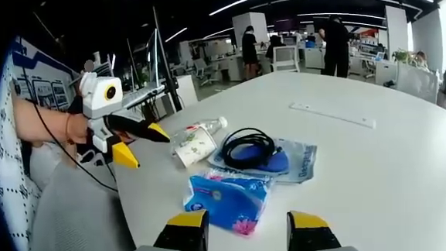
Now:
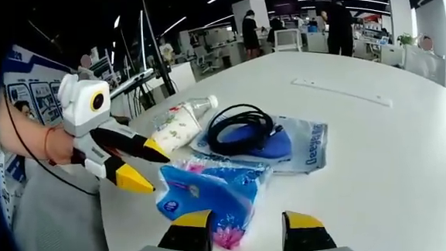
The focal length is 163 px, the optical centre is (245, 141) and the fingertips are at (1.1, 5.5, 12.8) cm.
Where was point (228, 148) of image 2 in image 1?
[240, 163]
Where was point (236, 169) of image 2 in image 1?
[248, 179]
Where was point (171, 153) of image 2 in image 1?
[191, 165]
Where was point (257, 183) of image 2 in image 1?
[265, 189]
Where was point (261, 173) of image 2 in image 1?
[267, 182]
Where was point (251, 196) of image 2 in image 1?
[262, 197]
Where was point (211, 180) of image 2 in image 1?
[232, 187]
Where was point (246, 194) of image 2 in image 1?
[258, 196]
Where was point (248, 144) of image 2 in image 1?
[256, 161]
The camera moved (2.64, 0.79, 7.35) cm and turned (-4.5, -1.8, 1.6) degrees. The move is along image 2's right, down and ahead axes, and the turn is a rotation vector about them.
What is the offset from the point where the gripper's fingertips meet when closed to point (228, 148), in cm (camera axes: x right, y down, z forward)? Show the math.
Same point in image 1: (240, 163)
Lens distortion: small
With the camera's turn undone = (240, 163) rotated by (4.5, 1.8, -1.6) degrees = (246, 150)
Disparity in x = 246 - 228 = 18 px
Pixels from centre = 246 - 245 = 1 px
Depth = (focal length × move right - pixels from centre × move ahead) / disparity = (163 × 2.64 - 1 × 7.35) / 18 = (430.32 - 7.35) / 18 = 422.97 / 18 = 23.5 cm
Right of the camera = (x - centre x) × depth / focal length = (228 - 245) × 23.5 / 163 = -2.5 cm
Down from the camera = (y - centre y) × depth / focal length = (148 - 141) × 23.5 / 163 = 1.0 cm
Offset = (right, down, depth) - fingertips = (-2.5, 1.0, 23.5) - (1.1, 5.5, 12.8) = (-3.6, -4.5, 10.7) cm
Is that point where the fingertips would close? no
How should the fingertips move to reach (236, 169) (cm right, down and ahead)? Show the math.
Same point in image 1: (248, 179)
Lens distortion: small
With the camera's turn undone = (248, 179) rotated by (4.5, 1.8, -1.6) degrees = (254, 166)
Disparity in x = 254 - 236 = 18 px
Pixels from centre = 254 - 245 = 9 px
Depth = (focal length × move right - pixels from centre × move ahead) / disparity = (163 × 2.64 - 9 × 7.35) / 18 = (430.32 - 66.15) / 18 = 364.17 / 18 = 20.2 cm
Right of the camera = (x - centre x) × depth / focal length = (236 - 245) × 20.2 / 163 = -1.1 cm
Down from the camera = (y - centre y) × depth / focal length = (169 - 141) × 20.2 / 163 = 3.5 cm
Offset = (right, down, depth) - fingertips = (-1.1, 3.5, 20.2) - (1.1, 5.5, 12.8) = (-2.2, -2.0, 7.4) cm
Is that point where the fingertips would close? no
